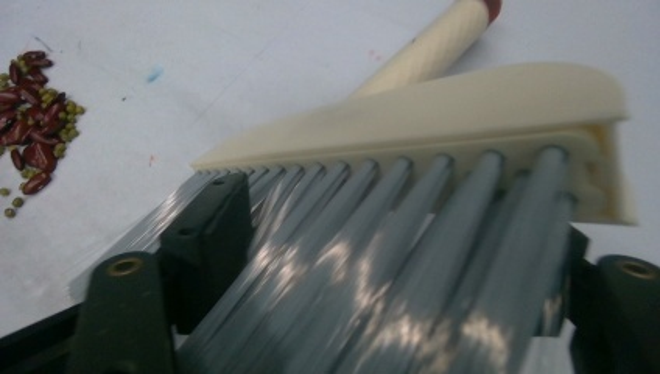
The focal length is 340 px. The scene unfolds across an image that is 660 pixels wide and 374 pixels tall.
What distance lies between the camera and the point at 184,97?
20.3 centimetres

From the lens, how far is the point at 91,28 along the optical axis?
0.230m

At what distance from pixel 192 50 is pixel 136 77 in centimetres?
3.8

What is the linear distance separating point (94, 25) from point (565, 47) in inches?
12.31

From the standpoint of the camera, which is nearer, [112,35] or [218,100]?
[218,100]

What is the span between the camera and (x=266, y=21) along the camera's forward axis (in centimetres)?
22.8

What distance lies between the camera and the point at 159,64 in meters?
0.215

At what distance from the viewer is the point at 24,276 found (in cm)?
16.2

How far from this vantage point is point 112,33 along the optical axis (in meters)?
0.227

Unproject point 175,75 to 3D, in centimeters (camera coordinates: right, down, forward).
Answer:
(-9.6, -7.0, 21.1)

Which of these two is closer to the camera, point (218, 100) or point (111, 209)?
point (111, 209)

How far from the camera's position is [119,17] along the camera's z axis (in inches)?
9.19

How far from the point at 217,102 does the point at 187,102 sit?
0.018 meters

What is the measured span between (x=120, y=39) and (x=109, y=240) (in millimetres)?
141

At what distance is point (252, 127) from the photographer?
0.189 m

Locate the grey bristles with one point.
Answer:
(374, 257)

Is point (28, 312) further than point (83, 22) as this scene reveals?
No

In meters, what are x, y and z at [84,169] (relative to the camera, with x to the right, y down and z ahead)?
(-0.135, -0.010, 0.185)
